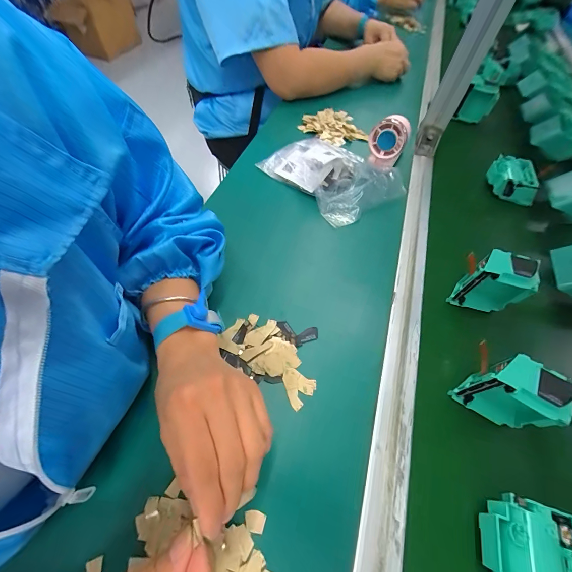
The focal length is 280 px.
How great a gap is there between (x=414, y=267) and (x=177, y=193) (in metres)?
0.32

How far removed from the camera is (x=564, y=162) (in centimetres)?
59.0

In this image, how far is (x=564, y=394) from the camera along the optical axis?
244 mm

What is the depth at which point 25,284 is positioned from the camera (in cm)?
13.4

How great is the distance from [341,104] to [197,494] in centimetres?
78.6

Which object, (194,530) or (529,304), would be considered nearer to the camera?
(194,530)

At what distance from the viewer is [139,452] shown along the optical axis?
0.25 meters

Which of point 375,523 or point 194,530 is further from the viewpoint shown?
point 375,523

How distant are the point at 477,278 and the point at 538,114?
584mm

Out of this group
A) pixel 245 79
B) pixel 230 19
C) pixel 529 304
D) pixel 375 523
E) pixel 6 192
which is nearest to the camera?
pixel 6 192

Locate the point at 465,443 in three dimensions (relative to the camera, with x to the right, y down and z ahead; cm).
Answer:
(20.2, 17.7, 31.6)

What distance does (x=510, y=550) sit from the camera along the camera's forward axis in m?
0.21

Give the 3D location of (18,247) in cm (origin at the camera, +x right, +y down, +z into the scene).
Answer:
(-12.8, -1.8, 13.5)

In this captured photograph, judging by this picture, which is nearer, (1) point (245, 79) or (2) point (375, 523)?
(2) point (375, 523)

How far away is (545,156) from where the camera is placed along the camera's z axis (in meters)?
0.60

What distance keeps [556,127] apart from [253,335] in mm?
731

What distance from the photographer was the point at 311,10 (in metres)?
0.67

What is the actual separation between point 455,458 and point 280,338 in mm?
236

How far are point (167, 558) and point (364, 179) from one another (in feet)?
1.52

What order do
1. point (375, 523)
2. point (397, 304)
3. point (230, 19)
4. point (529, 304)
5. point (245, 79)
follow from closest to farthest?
point (375, 523), point (397, 304), point (529, 304), point (230, 19), point (245, 79)

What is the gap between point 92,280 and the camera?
7.49 inches

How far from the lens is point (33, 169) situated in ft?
0.47

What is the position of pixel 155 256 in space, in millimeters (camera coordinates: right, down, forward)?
(-124, -27, 266)
